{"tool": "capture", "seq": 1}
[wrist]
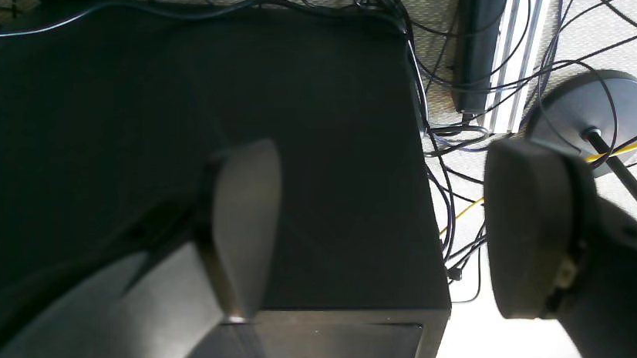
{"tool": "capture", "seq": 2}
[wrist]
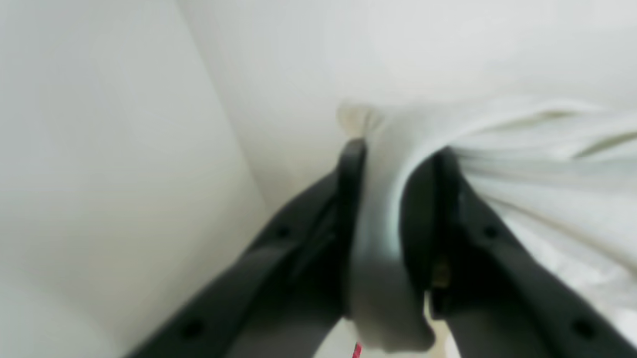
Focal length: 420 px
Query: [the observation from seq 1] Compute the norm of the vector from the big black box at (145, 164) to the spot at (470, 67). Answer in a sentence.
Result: My estimate is 45.2 cm.
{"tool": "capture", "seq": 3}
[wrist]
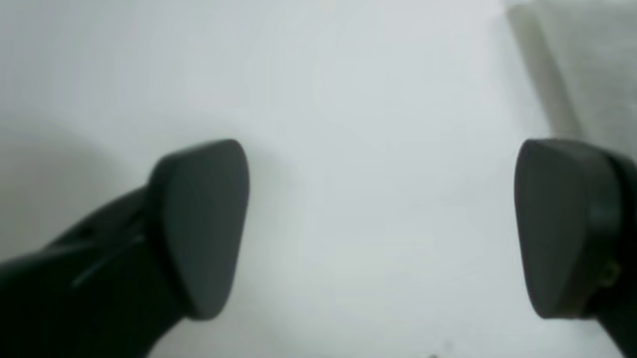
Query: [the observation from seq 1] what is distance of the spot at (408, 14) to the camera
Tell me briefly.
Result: Somewhere near 60.1 cm.
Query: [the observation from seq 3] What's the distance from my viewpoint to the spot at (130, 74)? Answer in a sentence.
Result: The camera is 24.6 cm from the spot at (130, 74).
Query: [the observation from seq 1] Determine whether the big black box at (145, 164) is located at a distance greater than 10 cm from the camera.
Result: yes
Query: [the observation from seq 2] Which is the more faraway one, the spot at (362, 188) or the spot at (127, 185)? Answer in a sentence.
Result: I'd go with the spot at (127, 185).
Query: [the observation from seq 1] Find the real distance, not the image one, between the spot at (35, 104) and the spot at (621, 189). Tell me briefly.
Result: About 89.0 cm, straight-line.
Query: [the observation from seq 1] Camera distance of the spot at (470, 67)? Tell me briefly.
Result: 59.0 cm.
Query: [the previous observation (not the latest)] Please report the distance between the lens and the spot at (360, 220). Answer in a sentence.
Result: The spot at (360, 220) sits about 9.8 cm away.
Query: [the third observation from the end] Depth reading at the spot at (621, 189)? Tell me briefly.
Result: About 72.2 cm from the camera.
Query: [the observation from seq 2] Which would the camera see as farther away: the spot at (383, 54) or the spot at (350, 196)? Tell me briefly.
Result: the spot at (383, 54)
